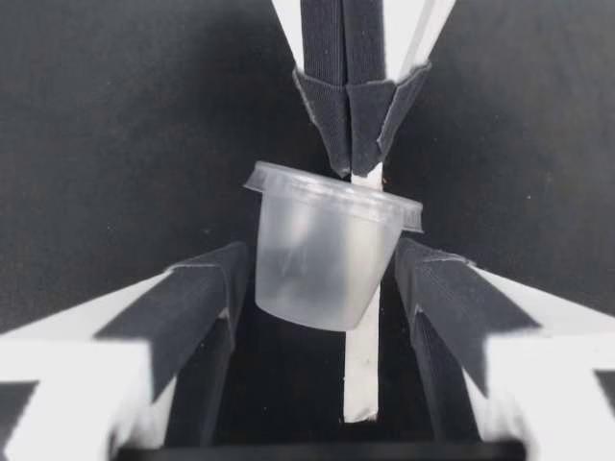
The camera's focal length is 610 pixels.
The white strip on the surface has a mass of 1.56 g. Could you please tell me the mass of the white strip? 1.56 g
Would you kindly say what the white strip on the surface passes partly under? The white strip passes partly under the translucent plastic cup.
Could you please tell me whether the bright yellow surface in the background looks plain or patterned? The surface isn't bright yellow; it is black or very dark, and it looks mostly plain.
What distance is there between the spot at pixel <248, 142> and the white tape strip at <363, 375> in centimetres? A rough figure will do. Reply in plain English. It comes to 7 cm.
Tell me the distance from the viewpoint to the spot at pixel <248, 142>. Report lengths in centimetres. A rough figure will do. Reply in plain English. Roughly 18 cm from the viewpoint.
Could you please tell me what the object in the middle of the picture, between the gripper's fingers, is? It is a translucent whitish plastic cup with a wide rim.
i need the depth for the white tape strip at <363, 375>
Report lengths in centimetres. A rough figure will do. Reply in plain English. Depth: 16 cm.
